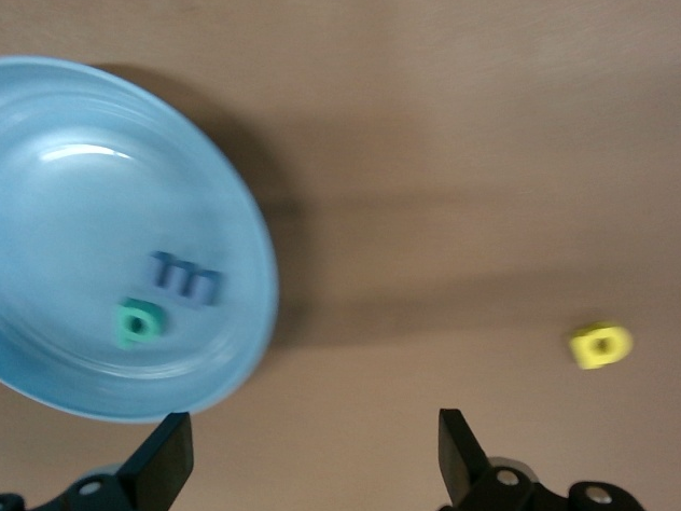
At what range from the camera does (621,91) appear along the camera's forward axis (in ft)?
0.614

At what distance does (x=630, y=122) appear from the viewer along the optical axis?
7.55 inches

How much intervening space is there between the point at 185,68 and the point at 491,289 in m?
0.191

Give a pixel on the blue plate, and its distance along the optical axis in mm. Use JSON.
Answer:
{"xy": [60, 148], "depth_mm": 209}

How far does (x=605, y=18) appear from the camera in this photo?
0.177 metres

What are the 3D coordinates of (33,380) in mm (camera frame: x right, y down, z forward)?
(-185, 75, 250)

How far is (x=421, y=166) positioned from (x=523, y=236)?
6.5 centimetres

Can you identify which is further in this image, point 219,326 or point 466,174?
point 219,326

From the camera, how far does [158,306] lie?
9.50 inches

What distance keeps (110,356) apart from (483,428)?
0.238 m

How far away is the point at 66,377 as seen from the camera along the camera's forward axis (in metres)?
0.255

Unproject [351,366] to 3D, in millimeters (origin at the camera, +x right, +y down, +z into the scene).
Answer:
(7, 67, 253)

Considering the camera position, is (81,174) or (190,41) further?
(81,174)

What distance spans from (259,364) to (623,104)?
0.774ft

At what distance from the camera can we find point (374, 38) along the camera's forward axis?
7.33 inches

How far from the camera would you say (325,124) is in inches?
7.93

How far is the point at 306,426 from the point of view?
0.896ft

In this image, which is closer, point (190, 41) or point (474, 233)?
point (190, 41)
